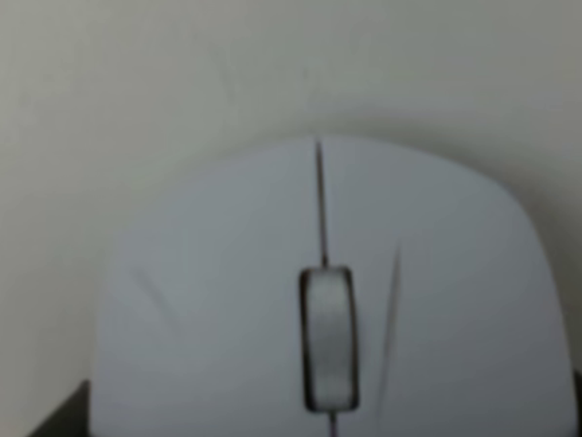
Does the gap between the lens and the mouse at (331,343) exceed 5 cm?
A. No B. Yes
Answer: B
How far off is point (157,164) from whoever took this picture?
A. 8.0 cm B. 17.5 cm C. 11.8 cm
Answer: C
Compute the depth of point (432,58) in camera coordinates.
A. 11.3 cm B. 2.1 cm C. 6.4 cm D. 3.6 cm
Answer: A
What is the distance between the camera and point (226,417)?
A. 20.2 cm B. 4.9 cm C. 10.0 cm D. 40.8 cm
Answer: C
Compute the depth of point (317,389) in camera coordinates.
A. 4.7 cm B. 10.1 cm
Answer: B
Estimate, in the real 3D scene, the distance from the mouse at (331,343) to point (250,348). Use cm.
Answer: 1.0 cm
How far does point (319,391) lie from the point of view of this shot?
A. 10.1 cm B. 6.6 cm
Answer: A
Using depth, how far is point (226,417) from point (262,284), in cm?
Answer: 1.7 cm
